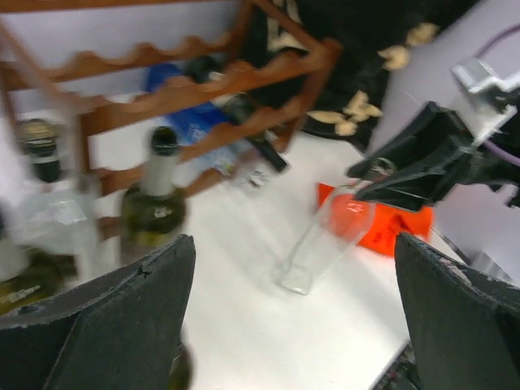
<question>Does the rack at (x=93, y=114) have to shift right or left so it's in the horizontal middle of the photo?
A: left
B: right</question>
<answer>B</answer>
<question>Is the gripper located left or right of the wine bottle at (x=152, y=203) in the camera view?
A: right
B: left</question>
<answer>A</answer>
<question>If someone slid the wine bottle over to the rack at (x=93, y=114), would it travel up or down in the frame?
A: down
B: up</question>
<answer>B</answer>
